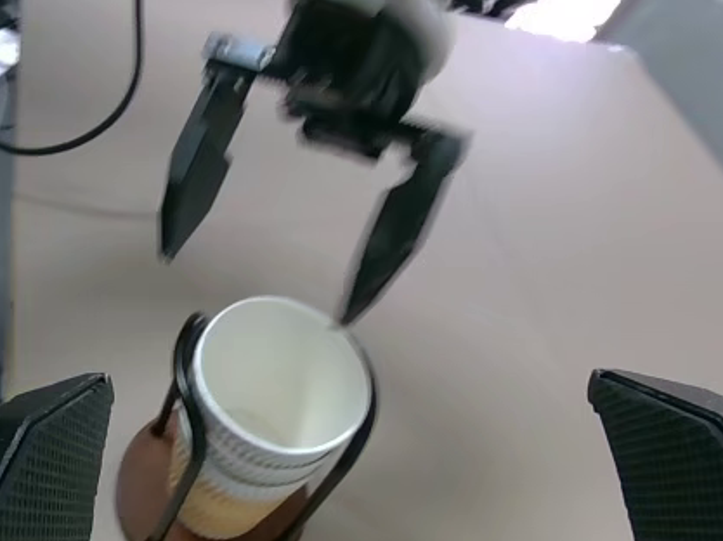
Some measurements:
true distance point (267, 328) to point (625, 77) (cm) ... 80.7
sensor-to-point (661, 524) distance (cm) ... 8.9
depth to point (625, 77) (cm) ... 95.2
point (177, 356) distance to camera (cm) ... 25.9
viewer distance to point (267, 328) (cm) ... 29.5
